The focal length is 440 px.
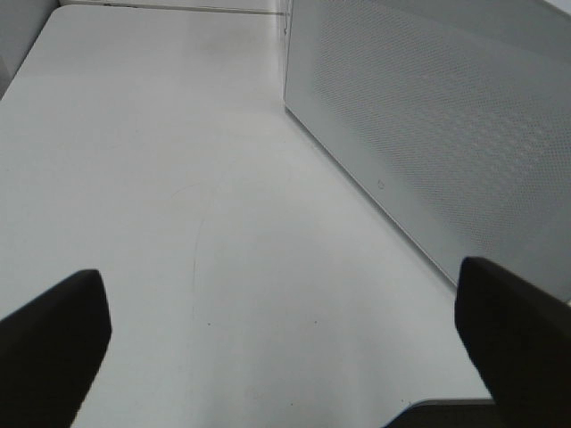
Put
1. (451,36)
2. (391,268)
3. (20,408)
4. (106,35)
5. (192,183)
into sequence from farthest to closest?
(106,35) > (192,183) > (391,268) > (451,36) > (20,408)

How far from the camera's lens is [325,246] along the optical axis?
431 millimetres

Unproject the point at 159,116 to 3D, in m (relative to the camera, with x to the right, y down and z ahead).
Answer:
(-0.152, -0.096, 0.540)

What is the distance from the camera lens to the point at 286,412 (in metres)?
0.33

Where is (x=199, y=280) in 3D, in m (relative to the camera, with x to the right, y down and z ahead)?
(-0.077, 0.078, 0.400)

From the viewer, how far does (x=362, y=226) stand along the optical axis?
0.45m

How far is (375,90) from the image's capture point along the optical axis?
0.39 meters

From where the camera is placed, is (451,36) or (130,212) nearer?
(451,36)

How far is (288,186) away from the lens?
0.48 metres

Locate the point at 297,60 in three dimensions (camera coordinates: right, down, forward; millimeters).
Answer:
(15, -148, 487)

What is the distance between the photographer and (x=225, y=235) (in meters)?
0.43

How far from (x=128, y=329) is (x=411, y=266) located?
260mm

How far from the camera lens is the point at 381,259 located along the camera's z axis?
0.42 metres

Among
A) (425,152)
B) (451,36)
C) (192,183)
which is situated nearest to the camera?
(451,36)

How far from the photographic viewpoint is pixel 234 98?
1.873ft

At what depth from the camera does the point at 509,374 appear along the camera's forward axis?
9.9 centimetres

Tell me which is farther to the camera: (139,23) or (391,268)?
(139,23)

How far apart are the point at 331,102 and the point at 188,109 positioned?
193 mm

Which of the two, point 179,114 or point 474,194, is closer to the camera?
point 474,194

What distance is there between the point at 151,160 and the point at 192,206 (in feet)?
0.27

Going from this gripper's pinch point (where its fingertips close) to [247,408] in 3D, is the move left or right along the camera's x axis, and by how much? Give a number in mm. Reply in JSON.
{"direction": "left", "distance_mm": 27}

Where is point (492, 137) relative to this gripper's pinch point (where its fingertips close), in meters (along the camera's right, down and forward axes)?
(0.144, -0.071, 0.187)

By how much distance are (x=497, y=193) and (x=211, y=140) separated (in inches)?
12.48

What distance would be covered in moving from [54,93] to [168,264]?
303 millimetres

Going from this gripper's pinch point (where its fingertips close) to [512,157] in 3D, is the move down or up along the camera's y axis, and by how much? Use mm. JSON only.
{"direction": "up", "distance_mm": 57}

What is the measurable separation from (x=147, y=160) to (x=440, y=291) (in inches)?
13.08

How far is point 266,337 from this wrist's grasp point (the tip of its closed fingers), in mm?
263
